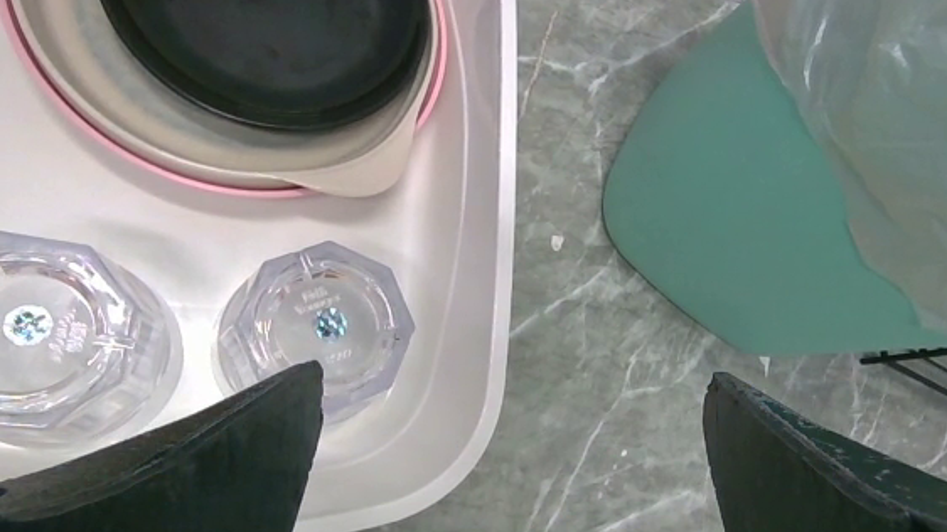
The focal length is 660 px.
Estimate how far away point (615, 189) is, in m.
0.404
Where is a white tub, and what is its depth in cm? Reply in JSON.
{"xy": [440, 228], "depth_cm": 34.9}
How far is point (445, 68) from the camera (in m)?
0.360
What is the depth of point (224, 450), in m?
0.104
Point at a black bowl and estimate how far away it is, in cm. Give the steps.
Position in the image: (278, 9)
Endpoints: (108, 13), (428, 13)
Span in the image = 428 − 108 = 320 px
Actual span ≈ 14.5 cm
Distance = focal length × actual span ÷ span in the image = 660 × 14.5 ÷ 320 = 29.9 cm
